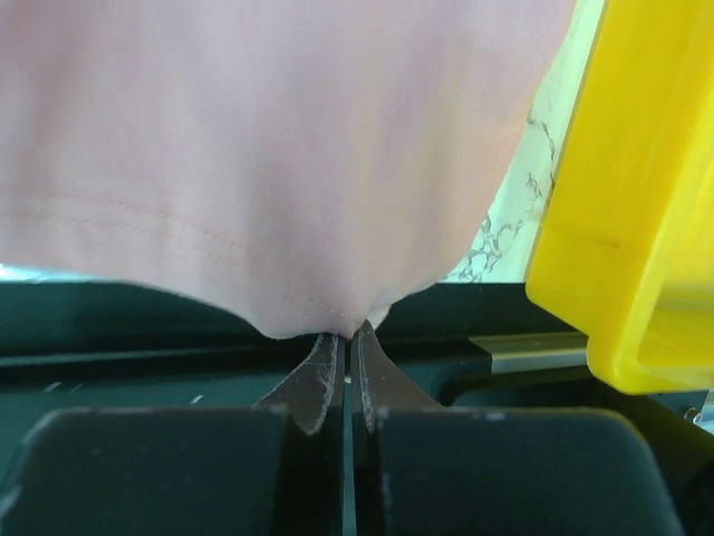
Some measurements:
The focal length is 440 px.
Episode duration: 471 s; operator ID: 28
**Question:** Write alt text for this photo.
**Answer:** A gripper pinches the hem of a pale pink cloth beside a yellow plastic object.

**Question:** Find how much deeper the spot at (463, 292) is than the stitched hem near (223, 269) in this image. (in centimeters) No need to be exact. Don't use digits.
**Answer:** six centimetres

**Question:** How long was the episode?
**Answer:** 471 s

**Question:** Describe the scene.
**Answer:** A dark two-fingered gripper is pinching the edge of a pale pink cloth with a stitched hem. A bright yellow plastic object, perhaps a bin or tray, is on the right. Behind them are a white marble-patterned surface and a dark area along its edge.

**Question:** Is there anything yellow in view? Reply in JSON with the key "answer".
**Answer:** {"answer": "yes"}

**Question:** I want to know how far the spot at (566, 335) is from the stitched hem near (223, 269). (in centimeters) No need to be exact. Don't use digits.
**Answer:** nineteen centimetres

